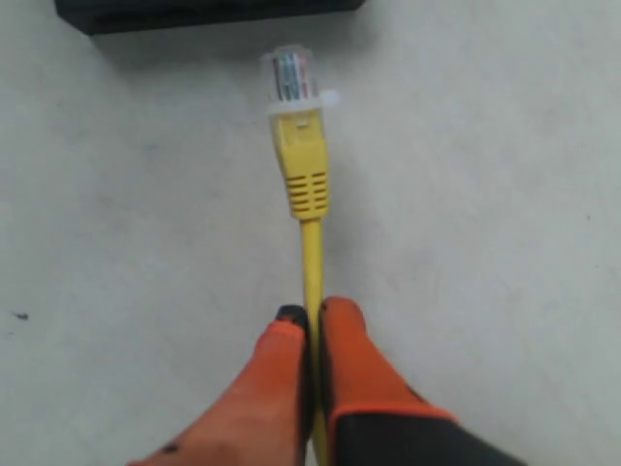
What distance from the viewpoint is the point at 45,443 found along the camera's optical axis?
0.158 meters

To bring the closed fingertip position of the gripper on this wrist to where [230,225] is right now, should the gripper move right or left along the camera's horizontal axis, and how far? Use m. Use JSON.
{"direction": "left", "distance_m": 0.028}

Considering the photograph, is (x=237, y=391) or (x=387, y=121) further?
(x=387, y=121)

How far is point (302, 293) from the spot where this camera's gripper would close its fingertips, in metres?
0.045

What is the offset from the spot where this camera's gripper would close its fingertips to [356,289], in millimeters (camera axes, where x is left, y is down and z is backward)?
(-15, -7, -46)

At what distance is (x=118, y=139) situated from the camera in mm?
149

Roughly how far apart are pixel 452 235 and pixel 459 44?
6.5 centimetres

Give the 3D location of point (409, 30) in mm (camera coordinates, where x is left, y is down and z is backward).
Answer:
(-33, -60, -158)

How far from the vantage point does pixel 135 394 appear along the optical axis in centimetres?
16.0

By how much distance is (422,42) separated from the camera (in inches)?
6.26

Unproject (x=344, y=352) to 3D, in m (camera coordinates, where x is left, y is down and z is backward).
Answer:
(-0.007, 0.026, -0.091)

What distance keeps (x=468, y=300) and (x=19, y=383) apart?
15.3cm

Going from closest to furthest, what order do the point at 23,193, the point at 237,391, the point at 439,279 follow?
1. the point at 237,391
2. the point at 23,193
3. the point at 439,279

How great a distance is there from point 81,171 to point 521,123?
146 millimetres

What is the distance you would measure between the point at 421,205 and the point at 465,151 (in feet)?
0.078

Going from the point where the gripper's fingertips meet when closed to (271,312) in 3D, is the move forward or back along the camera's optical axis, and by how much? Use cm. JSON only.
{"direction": "forward", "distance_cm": 4.3}

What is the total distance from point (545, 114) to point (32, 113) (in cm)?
16.7

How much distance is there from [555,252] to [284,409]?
13.8 cm

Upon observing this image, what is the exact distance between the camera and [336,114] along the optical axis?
15.8 centimetres

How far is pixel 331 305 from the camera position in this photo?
0.115 metres

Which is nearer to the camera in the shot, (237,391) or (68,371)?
(237,391)

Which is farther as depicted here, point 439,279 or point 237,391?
point 439,279

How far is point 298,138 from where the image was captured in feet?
0.363

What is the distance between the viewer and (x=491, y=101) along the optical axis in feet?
0.540

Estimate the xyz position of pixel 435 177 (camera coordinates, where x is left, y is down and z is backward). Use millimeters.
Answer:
(-43, -13, -165)

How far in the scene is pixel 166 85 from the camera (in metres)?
0.149

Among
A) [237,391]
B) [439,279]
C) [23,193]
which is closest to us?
[237,391]
